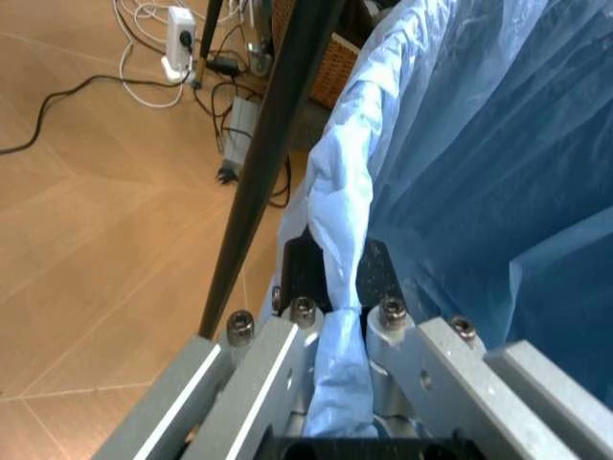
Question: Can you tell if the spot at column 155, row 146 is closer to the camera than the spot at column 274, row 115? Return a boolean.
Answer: False

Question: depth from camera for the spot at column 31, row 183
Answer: 69.0 centimetres

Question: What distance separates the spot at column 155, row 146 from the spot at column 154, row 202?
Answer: 16.3 centimetres

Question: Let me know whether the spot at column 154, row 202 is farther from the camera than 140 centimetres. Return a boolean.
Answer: False

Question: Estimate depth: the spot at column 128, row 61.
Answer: 100.3 centimetres

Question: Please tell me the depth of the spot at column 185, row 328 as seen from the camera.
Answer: 66.8 centimetres

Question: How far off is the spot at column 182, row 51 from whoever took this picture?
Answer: 99.9 centimetres

